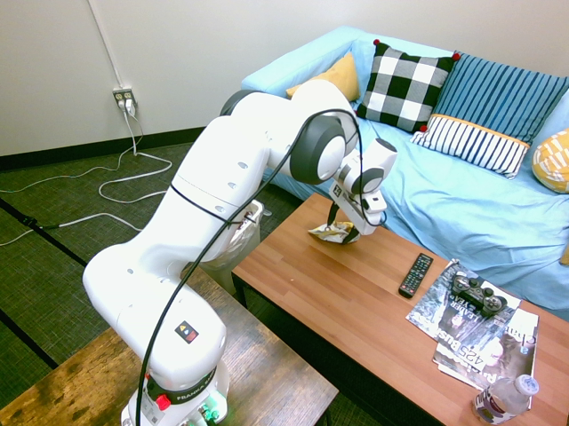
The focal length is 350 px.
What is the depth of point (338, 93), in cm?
56.5
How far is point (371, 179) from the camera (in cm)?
84.9
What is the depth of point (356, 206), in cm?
101.2
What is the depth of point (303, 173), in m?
0.49
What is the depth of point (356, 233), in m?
1.05
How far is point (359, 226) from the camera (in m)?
1.00
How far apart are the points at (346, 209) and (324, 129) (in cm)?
59.2
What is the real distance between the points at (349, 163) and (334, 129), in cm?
38.5
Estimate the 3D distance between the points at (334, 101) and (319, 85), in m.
0.04
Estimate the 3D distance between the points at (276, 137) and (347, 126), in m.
0.16
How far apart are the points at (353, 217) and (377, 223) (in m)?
0.07
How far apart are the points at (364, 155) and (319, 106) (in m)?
0.35
